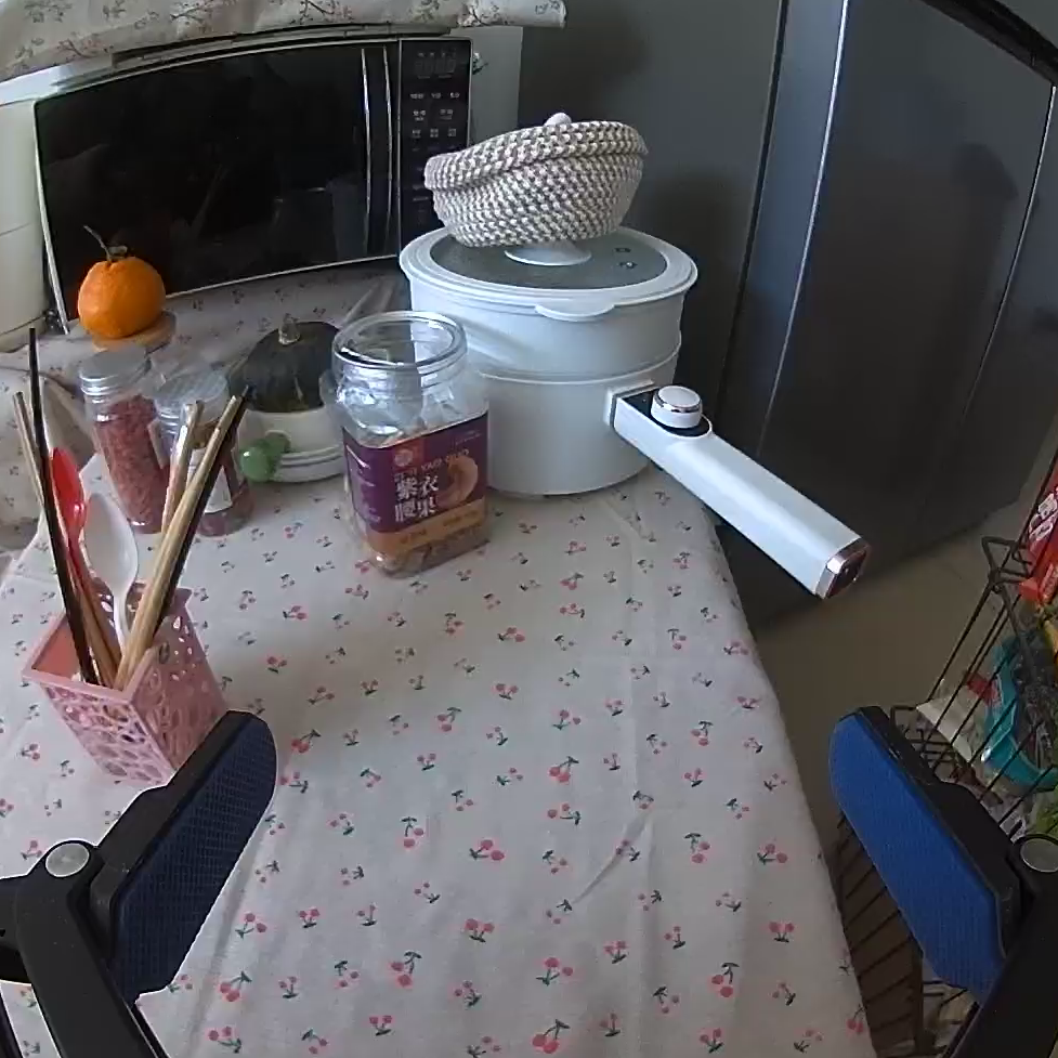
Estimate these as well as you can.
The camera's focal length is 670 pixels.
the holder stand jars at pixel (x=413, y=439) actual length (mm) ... 177
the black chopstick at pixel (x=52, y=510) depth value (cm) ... 27.7
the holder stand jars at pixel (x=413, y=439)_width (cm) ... 9.4
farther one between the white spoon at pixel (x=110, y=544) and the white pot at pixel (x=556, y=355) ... white pot
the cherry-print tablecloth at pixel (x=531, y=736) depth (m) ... 0.370
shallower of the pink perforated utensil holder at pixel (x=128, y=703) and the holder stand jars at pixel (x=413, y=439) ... pink perforated utensil holder
